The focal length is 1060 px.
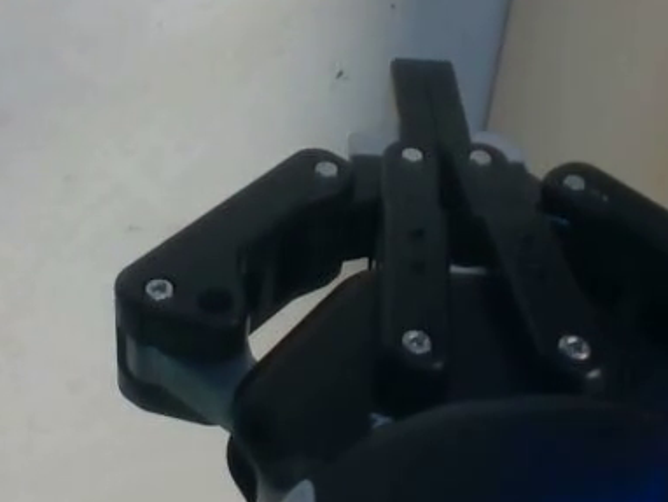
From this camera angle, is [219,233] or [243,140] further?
[243,140]

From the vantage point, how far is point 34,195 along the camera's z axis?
1.204 feet

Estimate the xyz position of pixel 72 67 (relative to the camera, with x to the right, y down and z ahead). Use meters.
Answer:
(-0.087, -0.061, 0.352)

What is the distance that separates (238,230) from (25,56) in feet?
0.688

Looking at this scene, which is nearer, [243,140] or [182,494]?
[243,140]

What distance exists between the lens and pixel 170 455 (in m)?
0.453

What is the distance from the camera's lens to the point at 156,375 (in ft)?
0.506

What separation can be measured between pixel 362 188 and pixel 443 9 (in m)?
0.247

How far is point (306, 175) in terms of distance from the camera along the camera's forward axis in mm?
174

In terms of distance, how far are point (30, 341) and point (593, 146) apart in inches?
8.48

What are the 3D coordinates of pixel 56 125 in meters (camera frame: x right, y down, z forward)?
(-0.094, -0.043, 0.359)

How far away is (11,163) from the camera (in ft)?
1.174

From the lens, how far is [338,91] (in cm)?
40.4

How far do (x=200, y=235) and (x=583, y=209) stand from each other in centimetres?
6.4

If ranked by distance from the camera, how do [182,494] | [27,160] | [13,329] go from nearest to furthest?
[27,160], [13,329], [182,494]

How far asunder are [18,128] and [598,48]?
19.6 cm

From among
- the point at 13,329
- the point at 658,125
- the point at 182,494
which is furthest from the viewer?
the point at 182,494

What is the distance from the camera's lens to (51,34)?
1.127ft

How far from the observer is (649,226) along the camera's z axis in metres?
0.173

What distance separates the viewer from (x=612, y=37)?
0.355 metres

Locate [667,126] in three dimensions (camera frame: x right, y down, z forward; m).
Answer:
(0.100, -0.037, 0.329)

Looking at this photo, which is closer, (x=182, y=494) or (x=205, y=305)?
(x=205, y=305)

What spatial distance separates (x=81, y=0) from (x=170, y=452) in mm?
200
